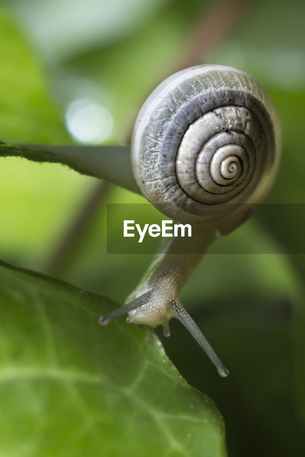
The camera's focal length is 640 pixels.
As the crow flies, the snail shell at pixel 206,144 to point 158,121 is 0.5 cm.
The direct distance between point 229,81 and point 232,189 works out to 0.9 cm.
In this image, the depth of point 232,189 is roughly 5.7 cm.
The depth of the snail shell is 5.5 cm.
The camera depth at point 229,81 is 5.5 cm.
